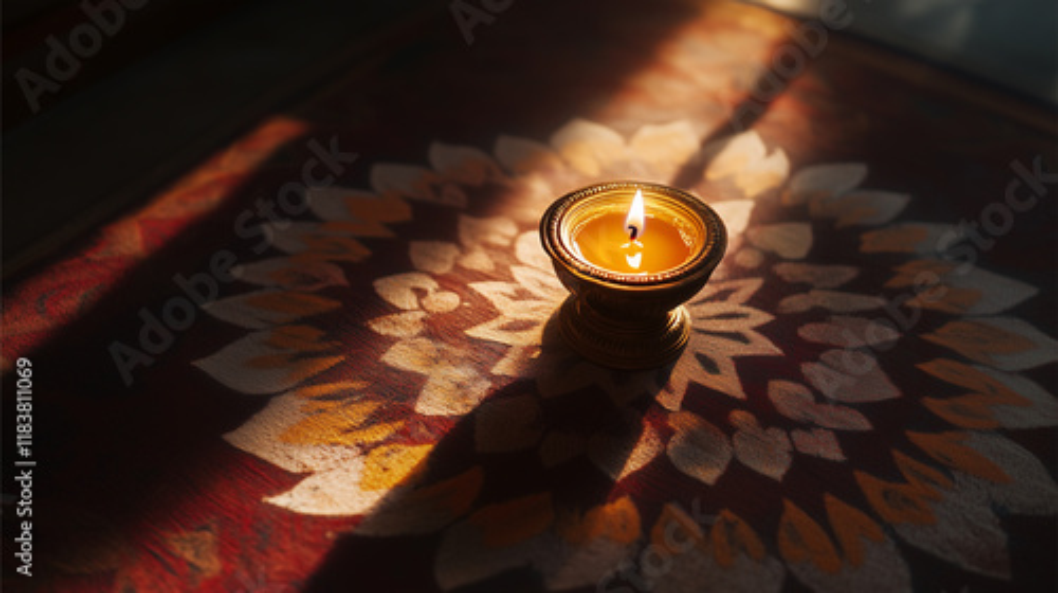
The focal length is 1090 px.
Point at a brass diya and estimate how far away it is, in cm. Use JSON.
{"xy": [635, 284], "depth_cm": 39.4}
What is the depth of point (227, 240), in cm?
50.2
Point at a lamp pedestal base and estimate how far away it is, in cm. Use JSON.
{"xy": [625, 335], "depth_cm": 43.2}
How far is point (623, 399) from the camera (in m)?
0.431
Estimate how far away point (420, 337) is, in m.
0.455
